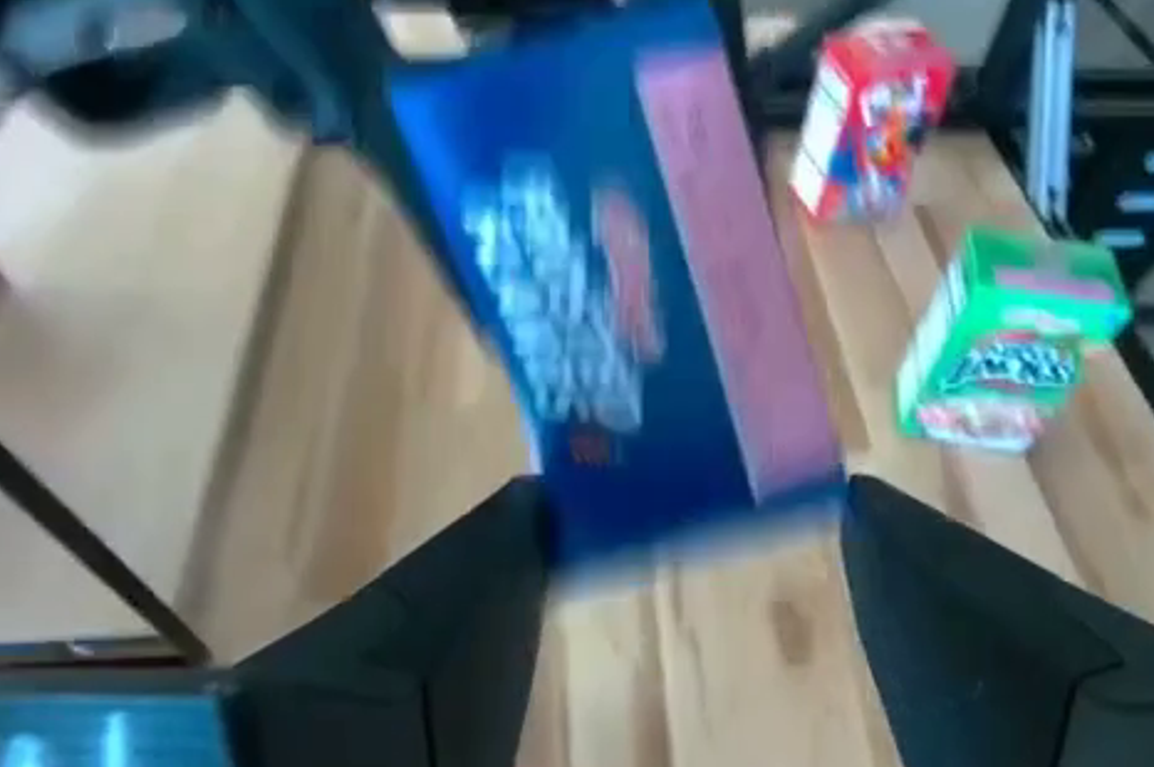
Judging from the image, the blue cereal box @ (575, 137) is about 6.6 centimetres long.
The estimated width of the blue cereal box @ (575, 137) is 4.0 centimetres.
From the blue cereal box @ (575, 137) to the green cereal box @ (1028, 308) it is 31.8 centimetres.
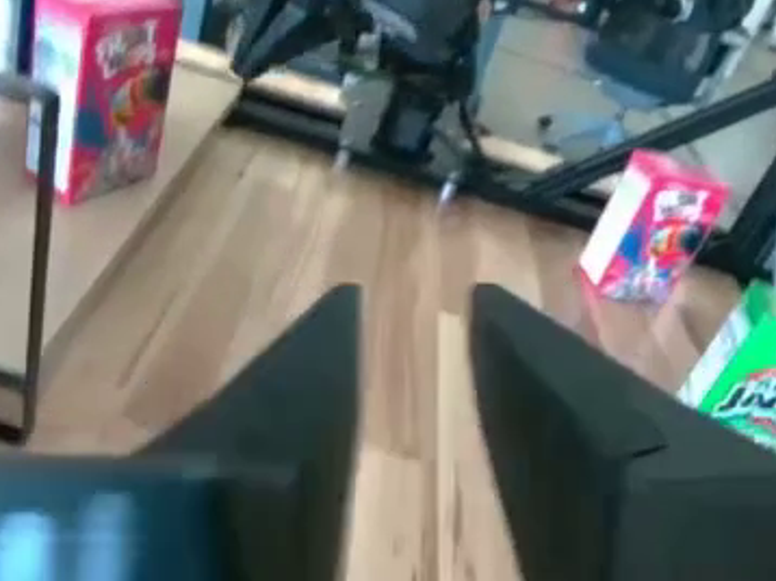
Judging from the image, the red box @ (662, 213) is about 12.6 centimetres long.
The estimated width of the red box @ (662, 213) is 8.2 centimetres.
